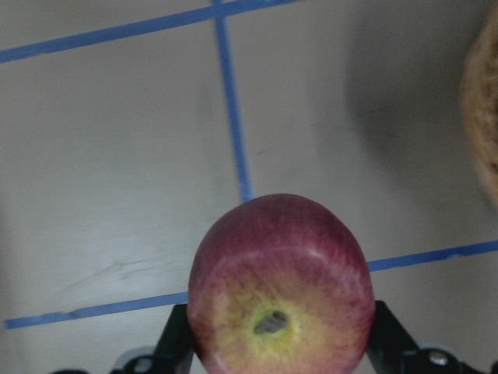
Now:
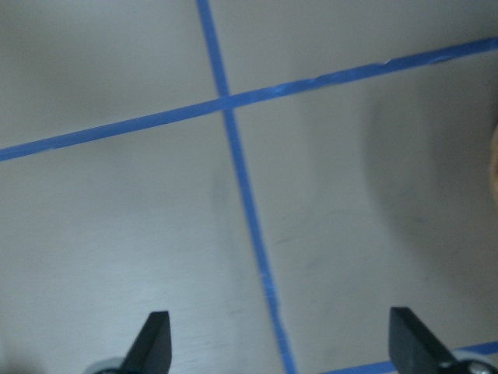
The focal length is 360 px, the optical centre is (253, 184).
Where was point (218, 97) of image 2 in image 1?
[210, 4]
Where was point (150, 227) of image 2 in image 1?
[139, 136]
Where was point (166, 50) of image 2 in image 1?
out of view
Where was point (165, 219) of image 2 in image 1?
[154, 128]
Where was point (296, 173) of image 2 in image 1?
[283, 85]
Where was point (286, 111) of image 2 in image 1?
[277, 22]
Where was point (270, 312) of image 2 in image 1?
hidden
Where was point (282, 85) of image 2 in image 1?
out of view
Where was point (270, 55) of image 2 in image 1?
out of view
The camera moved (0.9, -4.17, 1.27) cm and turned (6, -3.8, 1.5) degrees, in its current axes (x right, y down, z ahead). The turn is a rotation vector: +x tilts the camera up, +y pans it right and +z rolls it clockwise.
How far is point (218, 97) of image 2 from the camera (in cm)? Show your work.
In image 1: (210, 4)
Lens distortion: small
Corrected for the turn = (210, 4) rotated by (-6, 3.8, -1.5) degrees = (231, 51)
Parallax in y = 51 - 97 = -46 px
Pixels from centre = 51 - 184 = -133 px
Depth = (focal length · move down - pixels from centre · move ahead) / parallax = (360 · (-4.17) - (-133) · 1.27) / (-46) = (-1501.2 - (-168.91)) / (-46) = -1332.29 / (-46) = 29.0 cm
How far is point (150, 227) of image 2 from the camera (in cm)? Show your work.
In image 1: (139, 136)
Lens distortion: small
Corrected for the turn = (139, 136) rotated by (-6, 3.8, -1.5) degrees = (165, 177)
Parallax in y = 177 - 227 = -50 px
Pixels from centre = 177 - 184 = -7 px
Depth = (focal length · move down - pixels from centre · move ahead) / parallax = (360 · (-4.17) - (-7) · 1.27) / (-50) = (-1501.2 - (-8.89)) / (-50) = -1492.31 / (-50) = 29.8 cm
